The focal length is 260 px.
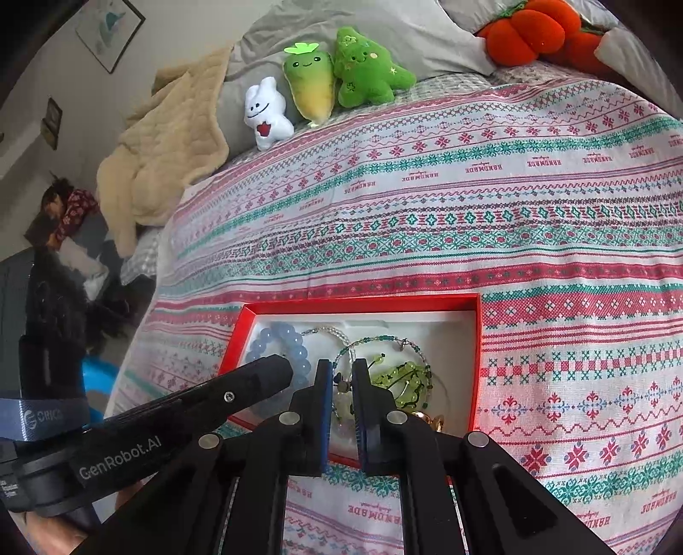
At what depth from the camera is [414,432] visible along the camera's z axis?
68 mm

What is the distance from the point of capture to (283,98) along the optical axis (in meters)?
0.466

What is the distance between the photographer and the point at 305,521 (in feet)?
0.459

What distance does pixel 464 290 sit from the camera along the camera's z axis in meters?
0.175

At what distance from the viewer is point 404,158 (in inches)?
10.48

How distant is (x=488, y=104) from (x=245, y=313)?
0.363 m

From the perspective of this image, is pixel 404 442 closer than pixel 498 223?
Yes

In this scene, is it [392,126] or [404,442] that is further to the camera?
[392,126]

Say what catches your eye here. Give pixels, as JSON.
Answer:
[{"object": "green bead bracelet", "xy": [401, 377]}]

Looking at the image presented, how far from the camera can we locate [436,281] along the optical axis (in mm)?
187

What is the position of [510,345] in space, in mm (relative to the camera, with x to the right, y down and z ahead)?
(108, 29, 145)

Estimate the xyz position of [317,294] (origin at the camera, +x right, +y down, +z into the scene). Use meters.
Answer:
(-0.024, -0.005, 0.240)

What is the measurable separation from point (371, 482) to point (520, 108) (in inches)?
16.13

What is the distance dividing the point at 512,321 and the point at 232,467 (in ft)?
0.570

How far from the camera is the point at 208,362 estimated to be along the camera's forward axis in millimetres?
256

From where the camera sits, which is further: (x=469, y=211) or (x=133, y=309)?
(x=133, y=309)

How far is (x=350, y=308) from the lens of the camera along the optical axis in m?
0.164

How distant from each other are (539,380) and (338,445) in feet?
0.418
